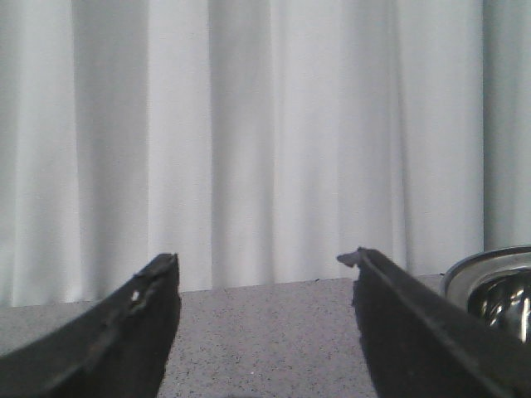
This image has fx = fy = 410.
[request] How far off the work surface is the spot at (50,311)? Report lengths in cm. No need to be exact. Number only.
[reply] 0
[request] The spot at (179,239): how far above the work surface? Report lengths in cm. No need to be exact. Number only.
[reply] 9
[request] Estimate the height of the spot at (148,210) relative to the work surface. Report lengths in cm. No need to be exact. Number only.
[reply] 13
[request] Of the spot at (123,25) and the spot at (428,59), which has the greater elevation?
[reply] spot at (123,25)
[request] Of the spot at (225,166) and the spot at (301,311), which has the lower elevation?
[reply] spot at (301,311)
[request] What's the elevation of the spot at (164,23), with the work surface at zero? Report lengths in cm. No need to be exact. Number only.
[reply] 39
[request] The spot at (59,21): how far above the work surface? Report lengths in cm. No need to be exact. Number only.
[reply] 39
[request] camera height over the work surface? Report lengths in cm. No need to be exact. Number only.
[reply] 27
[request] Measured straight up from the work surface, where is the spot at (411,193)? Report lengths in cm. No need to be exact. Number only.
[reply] 13
